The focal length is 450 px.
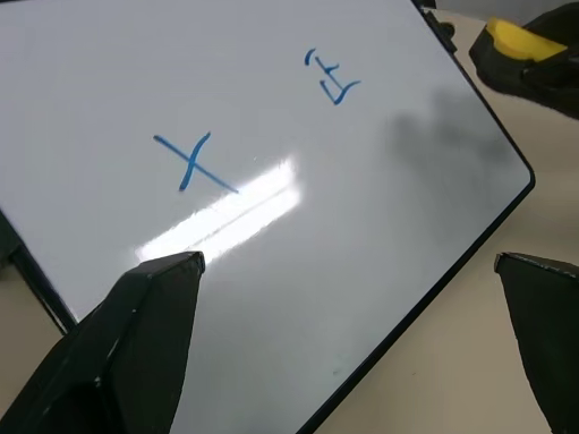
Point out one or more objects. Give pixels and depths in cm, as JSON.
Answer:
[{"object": "whiteboard", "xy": [101, 81], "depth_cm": 18.1}]

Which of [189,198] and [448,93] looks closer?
[189,198]

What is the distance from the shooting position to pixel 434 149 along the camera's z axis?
0.857 feet

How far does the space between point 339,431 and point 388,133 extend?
155 mm

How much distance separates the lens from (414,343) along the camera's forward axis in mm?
209

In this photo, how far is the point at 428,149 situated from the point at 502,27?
0.245ft

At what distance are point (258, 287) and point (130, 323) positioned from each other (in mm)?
112

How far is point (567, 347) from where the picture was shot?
7.3cm

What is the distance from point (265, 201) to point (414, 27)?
186 mm

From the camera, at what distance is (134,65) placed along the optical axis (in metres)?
0.191

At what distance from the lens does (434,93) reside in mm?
283

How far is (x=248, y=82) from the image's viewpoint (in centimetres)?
21.5

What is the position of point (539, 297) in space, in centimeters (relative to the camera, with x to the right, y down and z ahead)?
(4.8, 1.6, 8.2)

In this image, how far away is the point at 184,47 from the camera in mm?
206

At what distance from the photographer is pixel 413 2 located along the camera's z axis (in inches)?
12.24

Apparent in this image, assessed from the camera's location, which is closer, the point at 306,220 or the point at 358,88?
the point at 306,220

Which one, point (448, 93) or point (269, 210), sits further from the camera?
point (448, 93)

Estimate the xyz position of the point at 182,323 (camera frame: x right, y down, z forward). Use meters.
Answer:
(-0.022, 0.022, 0.091)
